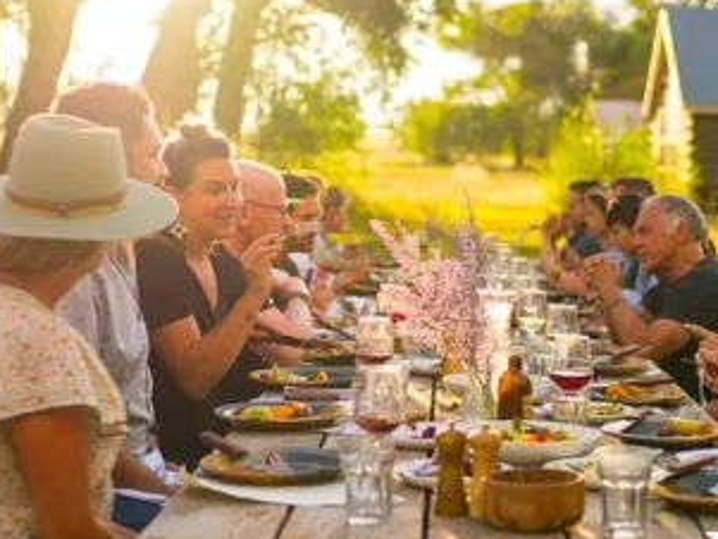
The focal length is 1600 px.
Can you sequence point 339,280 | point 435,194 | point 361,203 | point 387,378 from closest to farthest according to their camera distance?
1. point 387,378
2. point 339,280
3. point 361,203
4. point 435,194

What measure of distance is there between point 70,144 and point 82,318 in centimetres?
104

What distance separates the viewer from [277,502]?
3733 millimetres

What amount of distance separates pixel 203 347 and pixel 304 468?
1.46 m

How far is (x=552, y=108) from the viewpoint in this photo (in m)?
79.0

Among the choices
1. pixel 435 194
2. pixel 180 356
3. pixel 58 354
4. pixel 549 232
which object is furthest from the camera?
pixel 435 194

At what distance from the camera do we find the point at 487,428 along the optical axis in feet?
13.9

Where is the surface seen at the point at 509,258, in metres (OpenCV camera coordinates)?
(0.98, -0.07, 10.41)

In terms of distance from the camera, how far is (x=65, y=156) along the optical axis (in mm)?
3755

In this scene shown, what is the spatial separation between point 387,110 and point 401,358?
24.5m

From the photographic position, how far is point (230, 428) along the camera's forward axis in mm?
4854

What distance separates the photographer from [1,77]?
3356cm

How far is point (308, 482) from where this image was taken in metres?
3.88

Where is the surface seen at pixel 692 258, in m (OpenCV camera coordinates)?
(1.43, -0.05, 6.79)

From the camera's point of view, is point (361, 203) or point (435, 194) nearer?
point (361, 203)

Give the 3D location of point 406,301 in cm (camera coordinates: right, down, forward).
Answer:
(16, 10, 522)

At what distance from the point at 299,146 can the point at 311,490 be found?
26.9 meters

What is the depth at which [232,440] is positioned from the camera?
4601 millimetres

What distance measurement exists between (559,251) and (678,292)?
263 inches

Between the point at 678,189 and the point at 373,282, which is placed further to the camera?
the point at 678,189

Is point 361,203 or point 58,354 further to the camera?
point 361,203

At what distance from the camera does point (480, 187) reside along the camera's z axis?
55.4 m

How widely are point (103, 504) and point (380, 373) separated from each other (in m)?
1.00
